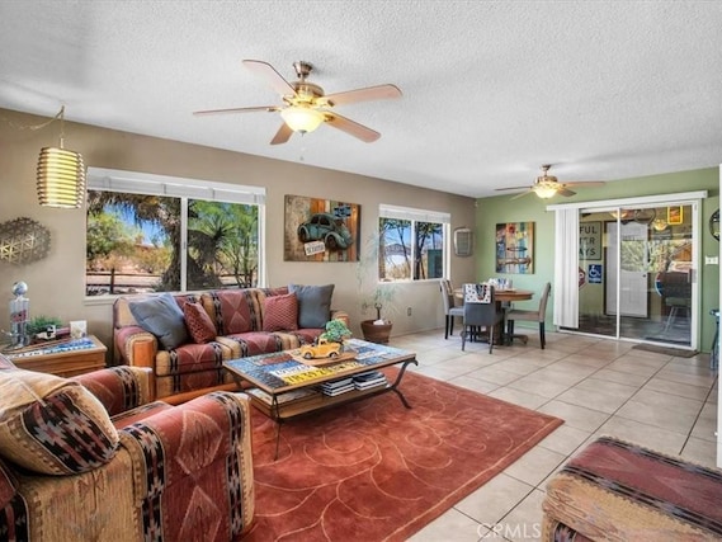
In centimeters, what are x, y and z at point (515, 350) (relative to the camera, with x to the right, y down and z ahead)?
(207, 107, 505)

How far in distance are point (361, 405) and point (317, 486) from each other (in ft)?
3.76

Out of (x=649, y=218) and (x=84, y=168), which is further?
(x=649, y=218)

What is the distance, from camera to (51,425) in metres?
1.07

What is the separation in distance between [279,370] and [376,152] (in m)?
2.84

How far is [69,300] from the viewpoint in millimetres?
3379

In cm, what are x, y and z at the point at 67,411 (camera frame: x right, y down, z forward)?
(-89, 43, 112)

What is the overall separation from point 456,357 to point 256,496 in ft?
10.8

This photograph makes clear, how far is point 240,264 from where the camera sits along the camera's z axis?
14.8ft

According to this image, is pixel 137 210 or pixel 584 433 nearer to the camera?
pixel 584 433

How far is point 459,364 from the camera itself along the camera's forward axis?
4.38 m

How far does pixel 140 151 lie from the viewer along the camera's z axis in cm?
371

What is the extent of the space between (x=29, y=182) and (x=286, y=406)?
9.60 ft

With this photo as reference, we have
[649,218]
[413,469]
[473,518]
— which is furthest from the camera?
[649,218]

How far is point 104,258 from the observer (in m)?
3.64

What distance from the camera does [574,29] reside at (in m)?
2.03

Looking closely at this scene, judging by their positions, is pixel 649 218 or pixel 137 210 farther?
pixel 649 218

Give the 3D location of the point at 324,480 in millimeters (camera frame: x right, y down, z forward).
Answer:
(-207, 1168, 2085)

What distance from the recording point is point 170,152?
3.90 metres

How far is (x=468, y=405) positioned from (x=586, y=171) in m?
3.97

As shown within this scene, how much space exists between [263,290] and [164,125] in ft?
6.35

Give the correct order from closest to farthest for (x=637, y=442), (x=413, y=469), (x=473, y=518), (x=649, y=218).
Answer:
(x=473, y=518), (x=413, y=469), (x=637, y=442), (x=649, y=218)

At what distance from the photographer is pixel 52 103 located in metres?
2.94
